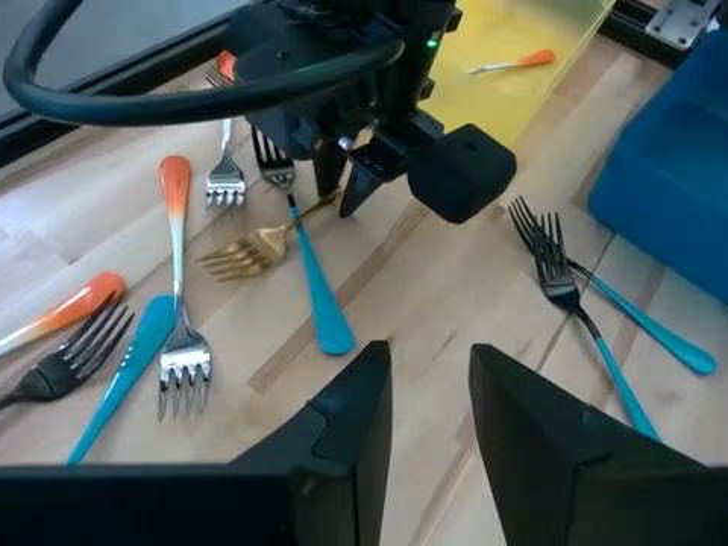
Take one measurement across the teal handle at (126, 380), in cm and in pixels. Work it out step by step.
Physical size ≈ 8.4 cm
Edges: (95, 441), (170, 297)
Size in pixels = √((170 − 95)² + (441 − 297)²) = 162 px
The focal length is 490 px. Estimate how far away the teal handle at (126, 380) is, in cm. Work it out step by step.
Distance from the camera = focal length × physical size / size in pixels = 490 × 8.4 / 162 = 25.4 cm
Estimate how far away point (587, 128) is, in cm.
45.1
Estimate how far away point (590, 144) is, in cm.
43.7
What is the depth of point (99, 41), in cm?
174.2
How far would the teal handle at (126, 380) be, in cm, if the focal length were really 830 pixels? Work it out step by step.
Distance from the camera = focal length × physical size / size in pixels = 830 × 8.4 / 162 = 43.0 cm
